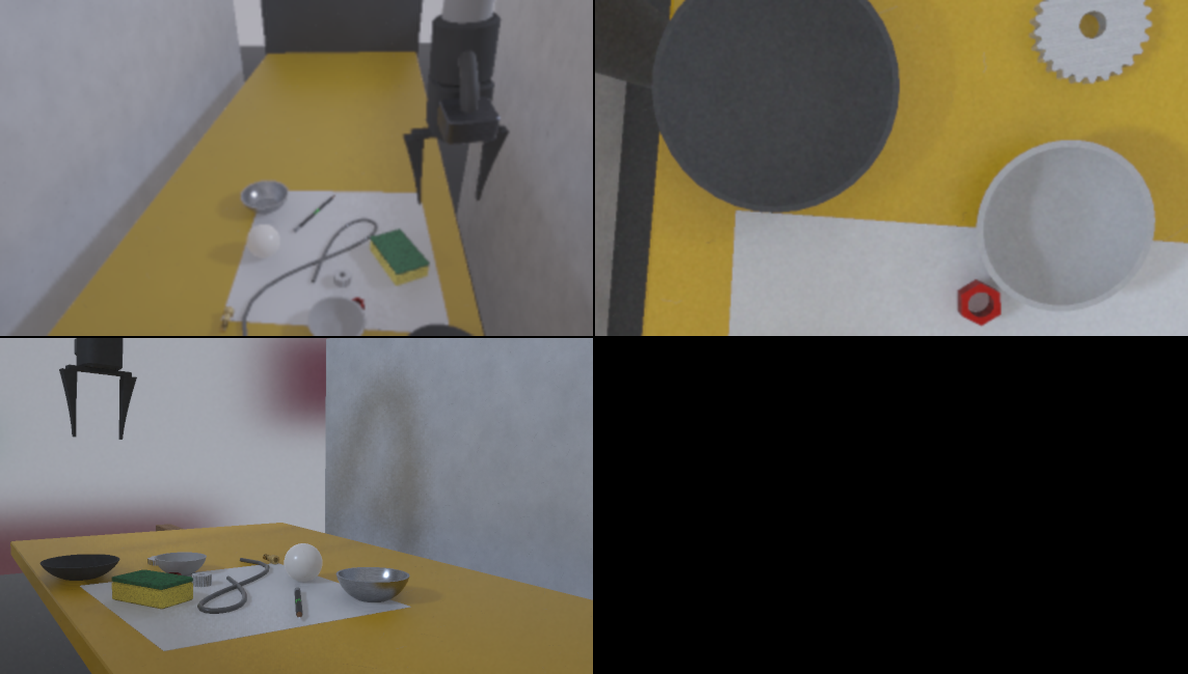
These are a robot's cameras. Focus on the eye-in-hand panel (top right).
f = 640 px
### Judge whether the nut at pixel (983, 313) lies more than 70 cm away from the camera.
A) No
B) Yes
A

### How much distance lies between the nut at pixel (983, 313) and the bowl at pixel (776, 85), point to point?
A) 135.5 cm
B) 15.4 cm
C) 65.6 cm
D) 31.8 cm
B

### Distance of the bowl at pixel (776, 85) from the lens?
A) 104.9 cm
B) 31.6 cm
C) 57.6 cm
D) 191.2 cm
B

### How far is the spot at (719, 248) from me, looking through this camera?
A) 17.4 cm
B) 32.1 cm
B

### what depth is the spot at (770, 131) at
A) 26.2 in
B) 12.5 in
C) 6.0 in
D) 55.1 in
B

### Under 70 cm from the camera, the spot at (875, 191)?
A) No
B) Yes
B

